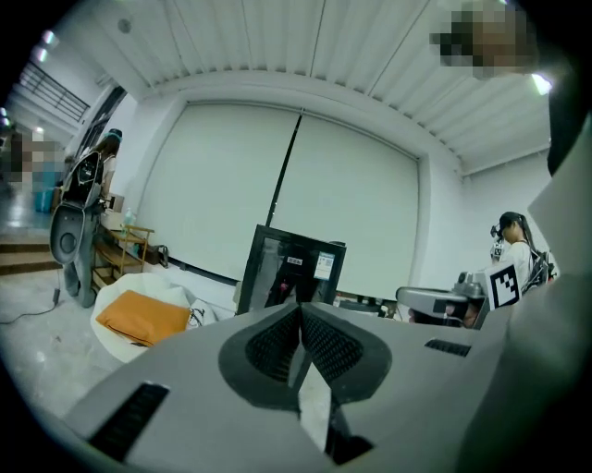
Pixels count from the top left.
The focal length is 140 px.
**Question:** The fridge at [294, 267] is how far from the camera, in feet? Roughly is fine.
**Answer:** 2 feet

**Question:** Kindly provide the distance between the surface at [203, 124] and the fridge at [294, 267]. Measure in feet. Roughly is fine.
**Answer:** 7 feet

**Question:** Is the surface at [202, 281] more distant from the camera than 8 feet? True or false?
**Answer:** false

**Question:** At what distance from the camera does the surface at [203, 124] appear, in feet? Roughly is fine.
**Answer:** 4 feet

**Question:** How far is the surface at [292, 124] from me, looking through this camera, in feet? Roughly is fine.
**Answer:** 5 feet

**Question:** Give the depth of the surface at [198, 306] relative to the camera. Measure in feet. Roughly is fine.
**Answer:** 3 feet

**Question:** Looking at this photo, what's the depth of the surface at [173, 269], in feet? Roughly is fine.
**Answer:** 4 feet

